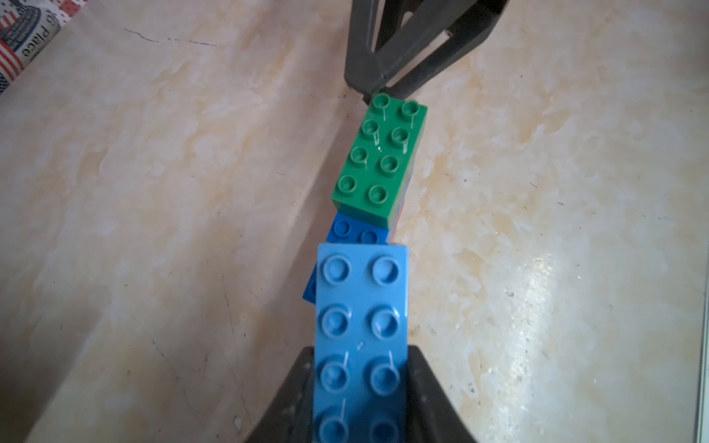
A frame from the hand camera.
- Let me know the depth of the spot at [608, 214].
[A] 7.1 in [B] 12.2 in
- A
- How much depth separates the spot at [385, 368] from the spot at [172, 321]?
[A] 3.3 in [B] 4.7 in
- B
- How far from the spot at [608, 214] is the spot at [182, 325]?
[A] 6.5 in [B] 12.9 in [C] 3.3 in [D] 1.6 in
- B
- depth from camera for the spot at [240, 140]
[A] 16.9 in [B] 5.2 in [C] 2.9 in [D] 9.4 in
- D
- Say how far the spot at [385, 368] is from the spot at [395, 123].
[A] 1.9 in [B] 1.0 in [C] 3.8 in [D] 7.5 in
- C
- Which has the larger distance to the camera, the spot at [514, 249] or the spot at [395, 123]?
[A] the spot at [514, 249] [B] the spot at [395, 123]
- A
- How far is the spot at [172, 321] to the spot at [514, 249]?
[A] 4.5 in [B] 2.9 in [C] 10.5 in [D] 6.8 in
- C
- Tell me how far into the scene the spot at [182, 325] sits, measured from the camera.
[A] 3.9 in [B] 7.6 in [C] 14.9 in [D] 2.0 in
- B
